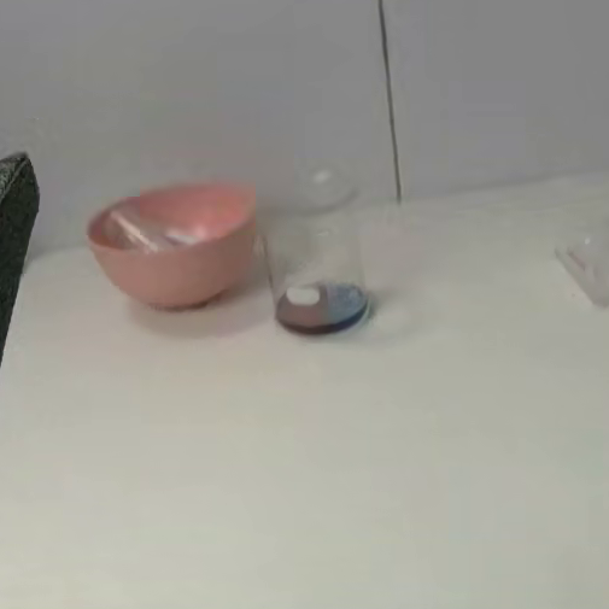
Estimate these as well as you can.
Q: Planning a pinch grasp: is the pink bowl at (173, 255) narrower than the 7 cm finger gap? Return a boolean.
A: false
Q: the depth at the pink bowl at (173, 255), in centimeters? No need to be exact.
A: about 60 cm
